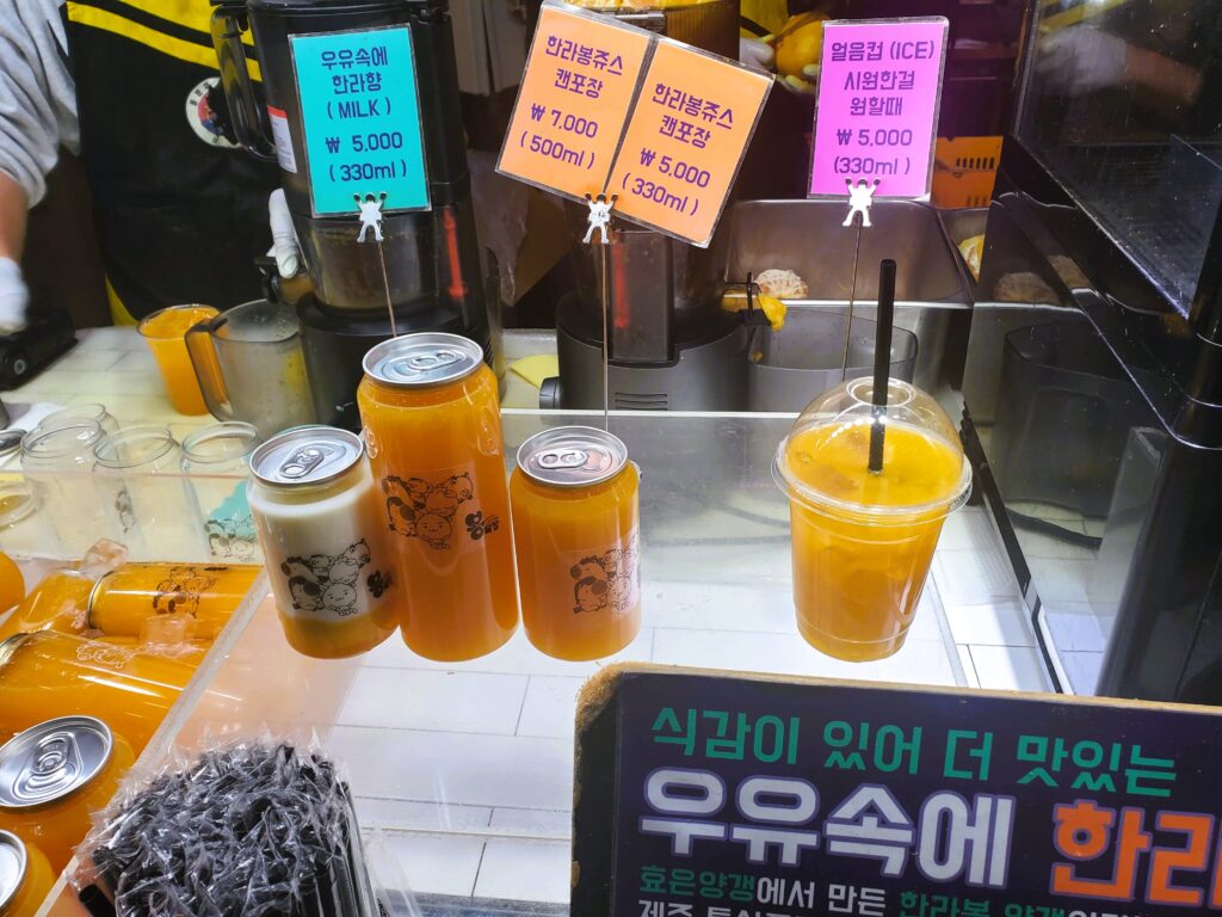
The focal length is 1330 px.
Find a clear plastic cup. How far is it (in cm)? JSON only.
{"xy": [866, 514], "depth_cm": 67.0}
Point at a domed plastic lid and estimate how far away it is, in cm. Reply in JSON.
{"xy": [846, 455], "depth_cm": 70.8}
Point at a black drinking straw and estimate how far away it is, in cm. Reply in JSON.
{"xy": [882, 358], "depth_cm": 66.1}
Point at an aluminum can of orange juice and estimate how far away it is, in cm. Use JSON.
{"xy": [443, 492], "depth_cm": 67.8}
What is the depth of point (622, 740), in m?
0.548
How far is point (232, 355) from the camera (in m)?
1.030
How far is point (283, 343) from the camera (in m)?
1.026
